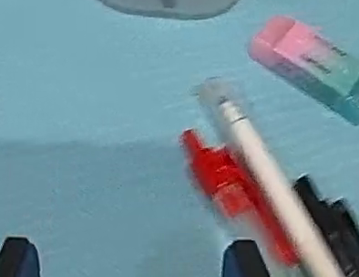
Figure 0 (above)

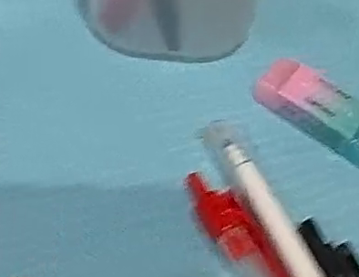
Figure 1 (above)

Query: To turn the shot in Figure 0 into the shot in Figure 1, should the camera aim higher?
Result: yes
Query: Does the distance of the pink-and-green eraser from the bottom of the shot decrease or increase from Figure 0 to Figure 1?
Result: decrease
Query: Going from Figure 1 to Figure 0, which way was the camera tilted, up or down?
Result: down
